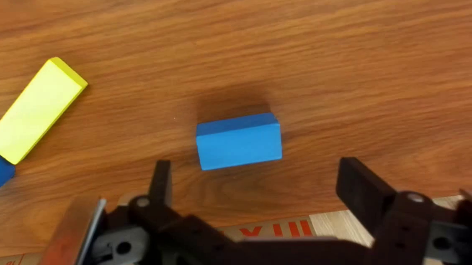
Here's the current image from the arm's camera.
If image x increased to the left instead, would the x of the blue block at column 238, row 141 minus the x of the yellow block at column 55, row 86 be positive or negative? negative
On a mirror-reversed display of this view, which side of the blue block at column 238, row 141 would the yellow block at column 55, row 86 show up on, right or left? right
